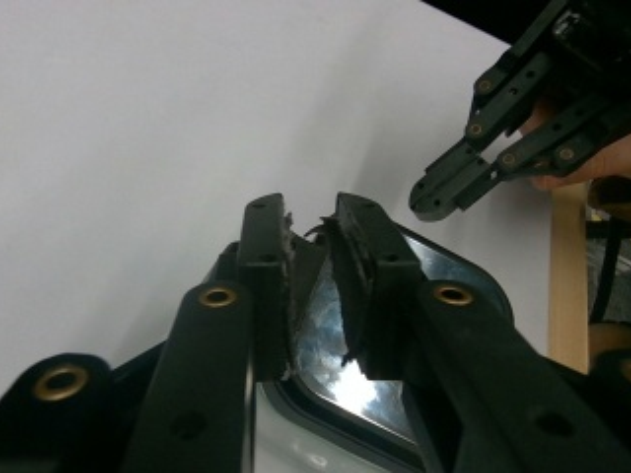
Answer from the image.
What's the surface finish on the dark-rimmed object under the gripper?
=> Shiny and reflective
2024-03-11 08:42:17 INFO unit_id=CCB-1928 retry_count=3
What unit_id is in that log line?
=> CCB-1928
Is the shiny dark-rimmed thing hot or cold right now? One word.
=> Unknown
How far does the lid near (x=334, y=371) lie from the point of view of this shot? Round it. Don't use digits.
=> five inches
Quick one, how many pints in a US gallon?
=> 8 pints
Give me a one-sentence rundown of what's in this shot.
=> A black gripper's fingers reach over a shiny, dark-rimmed rectangular object on a white surface, with another black gripper at the right and part of a hand behind it.
